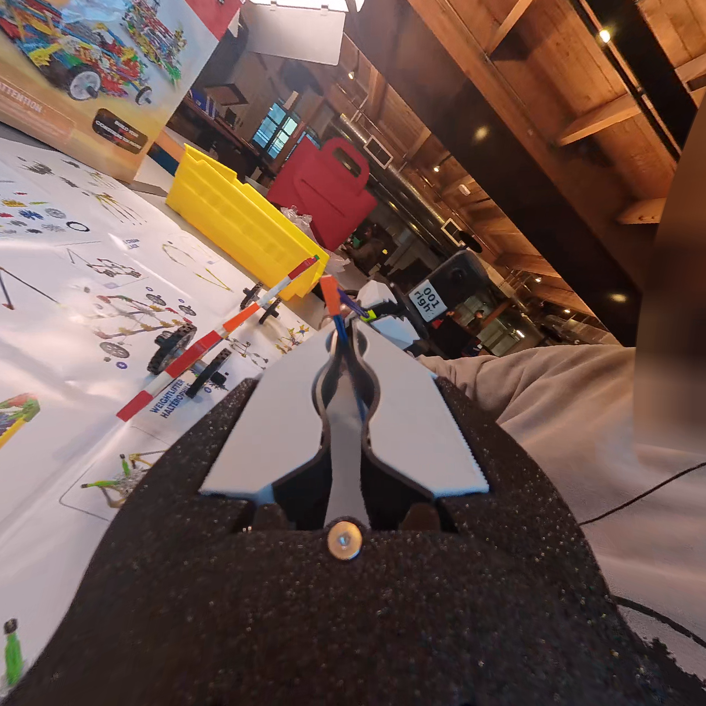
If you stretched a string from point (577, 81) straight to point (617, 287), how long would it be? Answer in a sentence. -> The real-world distance between point (577, 81) and point (617, 287) is approximately 95.6 in.
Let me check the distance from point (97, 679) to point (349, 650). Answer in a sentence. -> The distance separating point (97, 679) and point (349, 650) is roughly 1.3 in.
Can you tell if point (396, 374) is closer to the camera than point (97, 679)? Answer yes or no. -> No
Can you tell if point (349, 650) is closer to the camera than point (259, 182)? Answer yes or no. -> Yes
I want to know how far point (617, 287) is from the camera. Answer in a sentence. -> Seen from the camera, point (617, 287) lies at a depth of 153.5 in.
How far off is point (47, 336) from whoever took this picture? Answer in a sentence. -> The photo places point (47, 336) at a depth of 7.4 in.
